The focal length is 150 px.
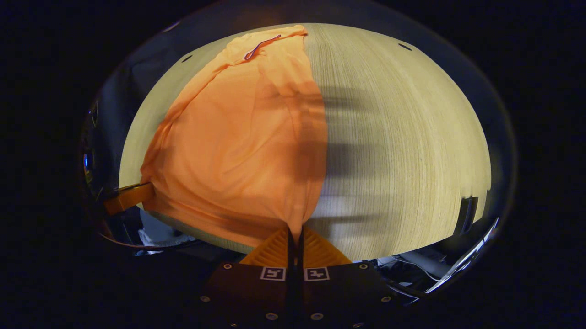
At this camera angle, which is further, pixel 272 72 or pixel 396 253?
pixel 272 72

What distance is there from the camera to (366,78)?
0.16 metres

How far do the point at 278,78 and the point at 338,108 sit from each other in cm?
10.1

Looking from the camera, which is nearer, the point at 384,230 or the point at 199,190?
the point at 384,230

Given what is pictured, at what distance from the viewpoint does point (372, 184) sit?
13.7cm

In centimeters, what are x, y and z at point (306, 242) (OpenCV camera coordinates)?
(1.0, 6.9, 10.7)

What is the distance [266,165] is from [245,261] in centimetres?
10.3

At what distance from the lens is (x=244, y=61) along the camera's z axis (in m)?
0.19

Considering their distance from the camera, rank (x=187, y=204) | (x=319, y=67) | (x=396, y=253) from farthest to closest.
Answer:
(x=319, y=67) → (x=187, y=204) → (x=396, y=253)

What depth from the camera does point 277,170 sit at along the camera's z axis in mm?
145

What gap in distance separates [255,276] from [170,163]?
0.22 meters

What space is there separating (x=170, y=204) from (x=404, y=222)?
0.32m

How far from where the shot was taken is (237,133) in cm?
16.2

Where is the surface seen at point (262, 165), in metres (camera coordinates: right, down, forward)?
(-0.032, -0.003, 0.148)

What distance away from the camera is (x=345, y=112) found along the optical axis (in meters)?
0.15

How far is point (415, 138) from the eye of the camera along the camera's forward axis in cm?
13.8

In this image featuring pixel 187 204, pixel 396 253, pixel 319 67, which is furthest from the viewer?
pixel 319 67

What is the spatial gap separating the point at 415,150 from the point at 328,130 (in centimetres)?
11.9

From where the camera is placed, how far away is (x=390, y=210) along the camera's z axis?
0.425ft

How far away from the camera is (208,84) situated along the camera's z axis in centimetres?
18.9

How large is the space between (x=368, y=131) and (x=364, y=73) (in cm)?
13.0

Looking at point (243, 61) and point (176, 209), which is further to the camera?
point (243, 61)

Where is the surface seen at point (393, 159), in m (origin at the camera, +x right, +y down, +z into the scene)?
(0.111, -0.011, 0.138)
